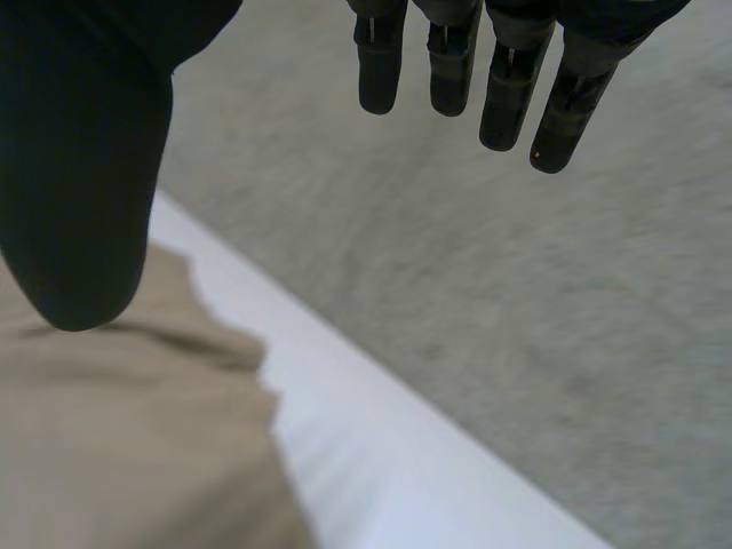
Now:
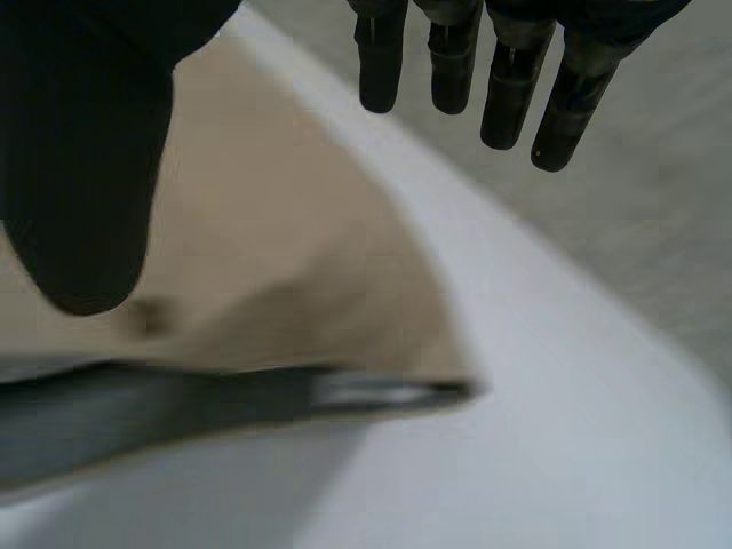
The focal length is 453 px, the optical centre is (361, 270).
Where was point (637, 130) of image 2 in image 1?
[551, 345]
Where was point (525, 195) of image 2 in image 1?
[463, 400]
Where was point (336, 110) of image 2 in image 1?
[283, 330]
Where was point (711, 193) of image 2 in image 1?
[624, 401]
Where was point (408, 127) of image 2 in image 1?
[351, 336]
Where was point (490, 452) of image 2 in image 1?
out of view
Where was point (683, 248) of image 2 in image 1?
[612, 451]
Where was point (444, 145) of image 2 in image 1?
[384, 354]
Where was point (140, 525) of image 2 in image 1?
out of view
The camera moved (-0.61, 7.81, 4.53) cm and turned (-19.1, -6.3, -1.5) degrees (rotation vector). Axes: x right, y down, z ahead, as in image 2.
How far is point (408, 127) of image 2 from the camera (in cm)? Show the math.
In image 1: (351, 336)
Lens distortion: small
Corrected for the turn = (351, 336) rotated by (19.1, 6.3, 1.5) degrees = (402, 184)
Disparity in y = 184 − 127 = 57 px
Pixels from centre = 184 − 270 = -86 px
Depth = (focal length × move down − pixels from centre × move ahead) / disparity = (453 × 7.81 − (-86) × 4.53) / 57 = (3537.93 − (-389.58)) / 57 = 3927.51 / 57 = 68.9 cm
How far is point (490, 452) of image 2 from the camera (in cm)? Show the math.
In image 1: out of view, so can't triangulate
Estimated depth ≈ 29.0 cm
